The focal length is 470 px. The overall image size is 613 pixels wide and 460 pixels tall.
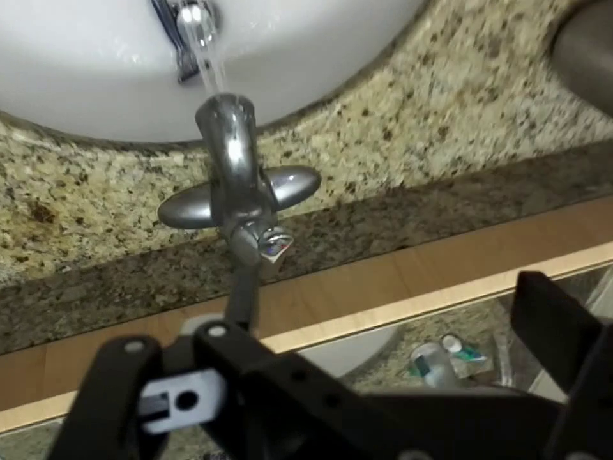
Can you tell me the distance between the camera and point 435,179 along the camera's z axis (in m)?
0.516

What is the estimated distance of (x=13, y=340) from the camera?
1.362 feet

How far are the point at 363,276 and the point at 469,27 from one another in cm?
23.5

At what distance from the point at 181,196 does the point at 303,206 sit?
0.413 ft

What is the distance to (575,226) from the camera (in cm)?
46.1

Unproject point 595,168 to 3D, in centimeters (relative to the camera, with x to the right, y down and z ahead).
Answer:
(31.7, -6.7, 51.9)

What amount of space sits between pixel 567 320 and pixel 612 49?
36.6cm

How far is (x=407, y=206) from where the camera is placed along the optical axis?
0.494 meters

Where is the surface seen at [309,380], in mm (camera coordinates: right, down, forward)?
(1, 29, 90)

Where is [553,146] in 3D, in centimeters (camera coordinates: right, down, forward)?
(27.8, -9.4, 53.2)

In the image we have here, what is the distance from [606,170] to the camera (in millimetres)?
517

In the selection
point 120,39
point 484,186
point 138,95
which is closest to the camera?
point 120,39

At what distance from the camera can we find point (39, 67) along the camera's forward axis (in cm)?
36.0

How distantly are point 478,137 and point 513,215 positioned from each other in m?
0.088

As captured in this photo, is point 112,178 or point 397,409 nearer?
point 397,409

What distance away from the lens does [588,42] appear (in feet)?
1.340

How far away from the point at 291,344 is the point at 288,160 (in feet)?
0.560

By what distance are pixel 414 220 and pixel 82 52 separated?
333mm

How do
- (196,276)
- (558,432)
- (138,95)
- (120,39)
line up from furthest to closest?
(196,276), (138,95), (120,39), (558,432)

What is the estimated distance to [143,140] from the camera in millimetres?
411

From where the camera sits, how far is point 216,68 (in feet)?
1.267

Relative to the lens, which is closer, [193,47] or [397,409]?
[397,409]

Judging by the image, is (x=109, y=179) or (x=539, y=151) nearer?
(x=109, y=179)
